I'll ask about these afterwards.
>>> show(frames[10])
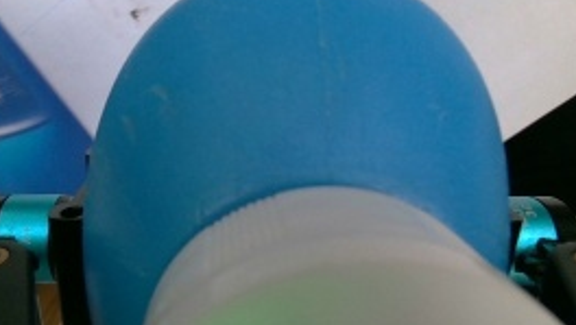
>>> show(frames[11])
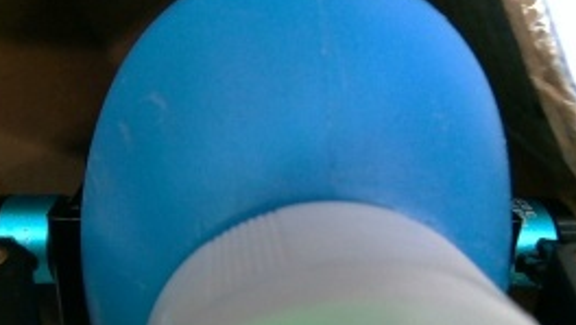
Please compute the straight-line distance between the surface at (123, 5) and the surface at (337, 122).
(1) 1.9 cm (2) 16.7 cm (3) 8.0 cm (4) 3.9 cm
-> (2)
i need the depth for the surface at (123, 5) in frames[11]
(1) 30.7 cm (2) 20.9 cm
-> (2)
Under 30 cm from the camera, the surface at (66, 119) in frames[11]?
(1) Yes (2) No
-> (1)
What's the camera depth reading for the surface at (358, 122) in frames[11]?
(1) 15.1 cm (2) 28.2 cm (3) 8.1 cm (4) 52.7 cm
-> (3)
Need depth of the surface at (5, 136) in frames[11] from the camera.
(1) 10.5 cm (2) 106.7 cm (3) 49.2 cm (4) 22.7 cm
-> (1)
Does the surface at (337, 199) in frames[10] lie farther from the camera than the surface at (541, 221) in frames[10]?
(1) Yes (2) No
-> (2)
